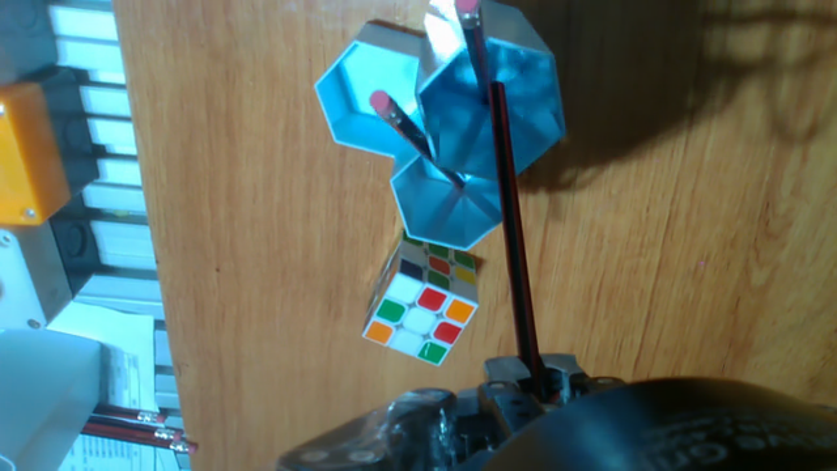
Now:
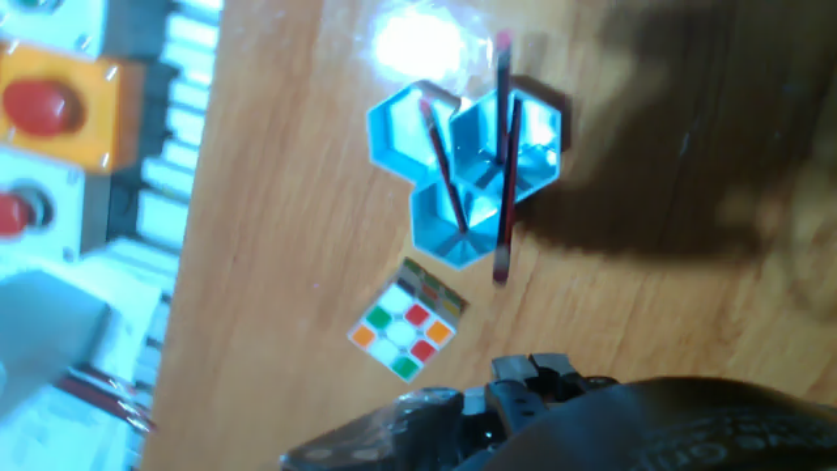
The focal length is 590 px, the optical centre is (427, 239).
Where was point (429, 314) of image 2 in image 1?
[444, 295]
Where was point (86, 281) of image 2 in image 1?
[71, 328]
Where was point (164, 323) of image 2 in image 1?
[167, 349]
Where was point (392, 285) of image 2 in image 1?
[397, 271]
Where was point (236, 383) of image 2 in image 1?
[259, 389]
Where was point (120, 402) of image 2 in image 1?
[152, 431]
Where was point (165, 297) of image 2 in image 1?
[158, 323]
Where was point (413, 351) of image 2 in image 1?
[437, 335]
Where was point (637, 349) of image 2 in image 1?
[678, 265]
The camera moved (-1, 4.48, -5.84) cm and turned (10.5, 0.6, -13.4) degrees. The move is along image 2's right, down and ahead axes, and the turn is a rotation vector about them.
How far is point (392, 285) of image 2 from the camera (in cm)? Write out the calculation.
Match in image 1: (397, 271)
Lens distortion: small
With the camera's turn undone = (397, 271) rotated by (-10.5, -0.6, 13.4) degrees = (370, 372)
Disparity in y = 372 - 285 = 87 px
Pixels from centre = 372 - 239 = 133 px
Depth = (focal length · move down - pixels from centre · move ahead) / disparity = (590 · 4.48 - 133 · (-5.84)) / 87 = (2643.2 - (-776.72)) / 87 = 3419.92 / 87 = 39.3 cm
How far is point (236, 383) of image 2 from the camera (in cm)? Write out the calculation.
Match in image 1: (259, 389)
Lens distortion: small
With the camera's turn undone = (259, 389) rotated by (-10.5, -0.6, 13.4) degrees = (197, 463)
Disparity in y = 463 - 383 = 80 px
Pixels from centre = 463 - 239 = 224 px
Depth = (focal length · move down - pixels from centre · move ahead) / disparity = (590 · 4.48 - 224 · (-5.84)) / 80 = (2643.2 - (-1308.16)) / 80 = 3951.36 / 80 = 49.4 cm
